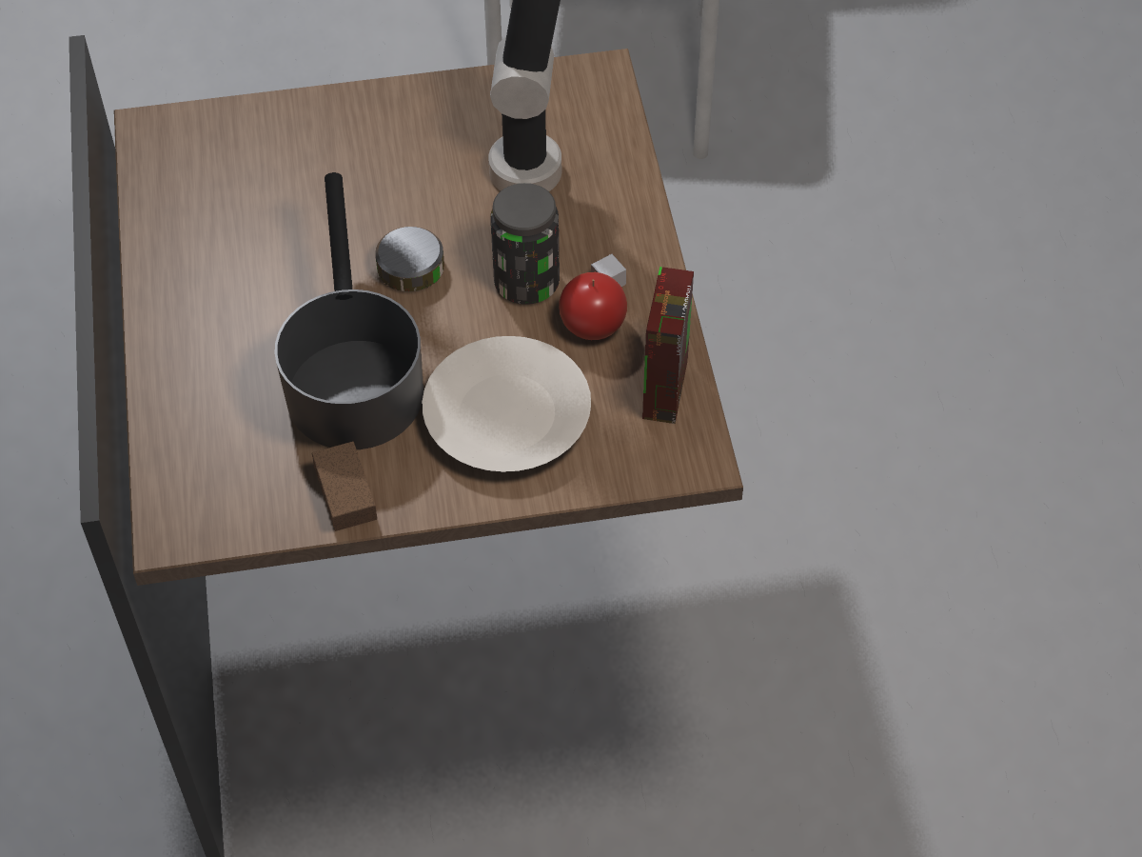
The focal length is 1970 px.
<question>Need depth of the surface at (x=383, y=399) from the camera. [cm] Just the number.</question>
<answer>227</answer>
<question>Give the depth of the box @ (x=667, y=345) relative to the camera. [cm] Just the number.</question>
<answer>223</answer>
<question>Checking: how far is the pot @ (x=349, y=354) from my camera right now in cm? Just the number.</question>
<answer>241</answer>
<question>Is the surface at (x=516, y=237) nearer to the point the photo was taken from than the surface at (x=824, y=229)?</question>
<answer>Yes</answer>
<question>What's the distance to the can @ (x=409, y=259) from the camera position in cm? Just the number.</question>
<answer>246</answer>
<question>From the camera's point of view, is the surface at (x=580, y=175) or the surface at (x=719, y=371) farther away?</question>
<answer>surface at (x=719, y=371)</answer>
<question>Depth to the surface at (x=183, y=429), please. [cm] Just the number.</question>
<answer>235</answer>
